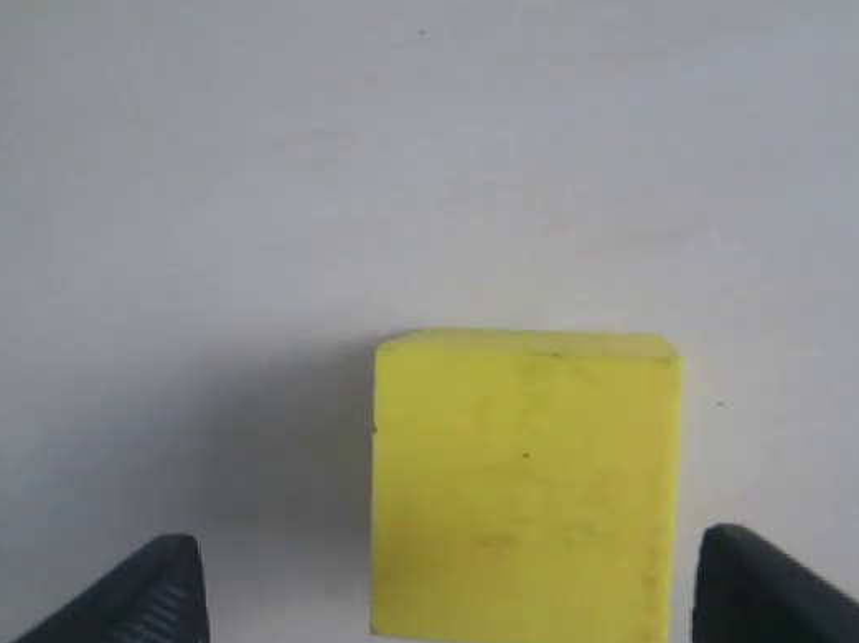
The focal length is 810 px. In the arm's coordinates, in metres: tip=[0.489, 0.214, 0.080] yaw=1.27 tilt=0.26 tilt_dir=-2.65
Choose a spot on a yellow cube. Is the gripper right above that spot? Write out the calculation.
Yellow cube: pixel (526, 445)
Going straight down, the gripper lands at: (484, 499)
Offset right in the picture: about 0.008 m
Offset up in the picture: about 0.011 m
Picture right, in the arm's axes = (cos(yaw), sin(yaw)) = (cos(1.27), sin(1.27)) = (0.296, 0.955)
Picture up, in the arm's axes = (-sin(yaw), cos(yaw)) = (-0.955, 0.296)
Move = offset right * picture right + offset up * picture up = 0.008 * (0.296, 0.955) + 0.011 * (-0.955, 0.296) = (-0.008, 0.011) m
Goal = tip + move = (0.489, 0.214) + (-0.008, 0.011) = (0.481, 0.225) m
Distance to move = sqrt((-0.008)^2 + 0.011^2) = 0.014 m
Lined up (within 0.02 m)? 0.014 < 0.02, so yes
